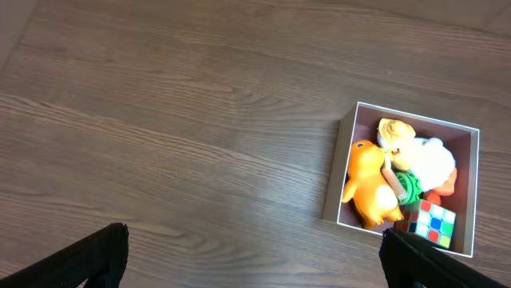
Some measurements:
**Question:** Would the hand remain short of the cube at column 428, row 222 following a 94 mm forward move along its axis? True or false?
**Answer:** True

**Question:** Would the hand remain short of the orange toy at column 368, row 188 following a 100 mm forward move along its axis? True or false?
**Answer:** True

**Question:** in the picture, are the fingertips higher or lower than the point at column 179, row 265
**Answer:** Higher

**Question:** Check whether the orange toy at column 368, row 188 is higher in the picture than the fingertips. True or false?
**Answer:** True

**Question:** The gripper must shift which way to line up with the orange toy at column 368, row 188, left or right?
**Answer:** Right

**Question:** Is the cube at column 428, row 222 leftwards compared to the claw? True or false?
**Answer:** False

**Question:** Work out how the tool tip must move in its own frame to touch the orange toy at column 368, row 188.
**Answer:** Right: 176 mm; down: 168 mm; forward: 264 mm

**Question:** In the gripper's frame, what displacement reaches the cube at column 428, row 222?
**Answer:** Right: 264 mm; down: 209 mm; forward: 232 mm

